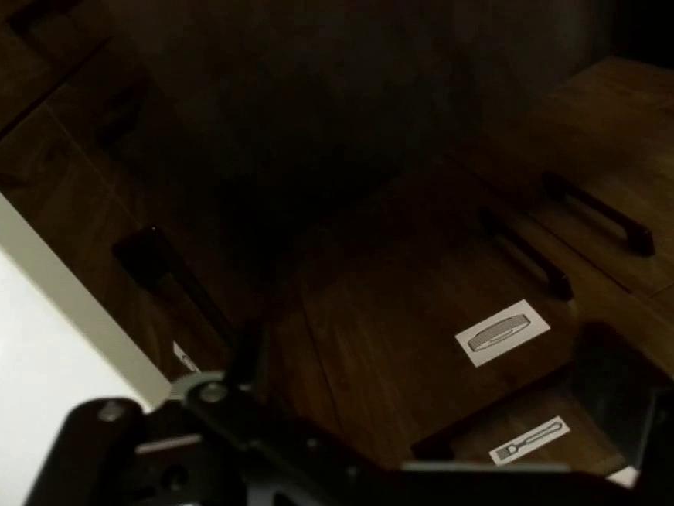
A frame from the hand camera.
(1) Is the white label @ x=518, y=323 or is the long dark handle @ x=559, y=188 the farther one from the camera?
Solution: The long dark handle
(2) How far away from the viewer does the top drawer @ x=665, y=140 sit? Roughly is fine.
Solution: 80 centimeters
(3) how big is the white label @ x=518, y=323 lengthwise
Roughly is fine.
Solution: 10 centimeters
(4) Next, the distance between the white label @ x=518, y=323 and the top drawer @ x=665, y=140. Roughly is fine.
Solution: 38 centimeters
